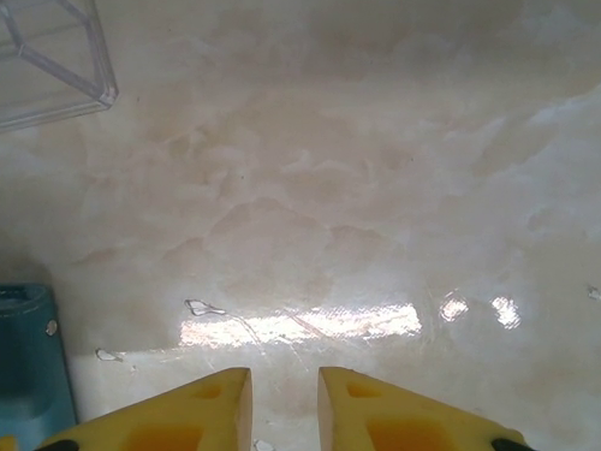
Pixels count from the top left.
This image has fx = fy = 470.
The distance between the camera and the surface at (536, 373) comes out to nineteen centimetres.
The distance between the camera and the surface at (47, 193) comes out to nineteen centimetres.
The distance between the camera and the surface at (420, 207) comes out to eighteen centimetres.
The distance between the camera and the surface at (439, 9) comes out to sixteen centimetres.
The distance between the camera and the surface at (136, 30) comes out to seventeen centimetres.
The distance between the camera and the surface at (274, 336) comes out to twenty centimetres.
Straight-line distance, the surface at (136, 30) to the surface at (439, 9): eleven centimetres.
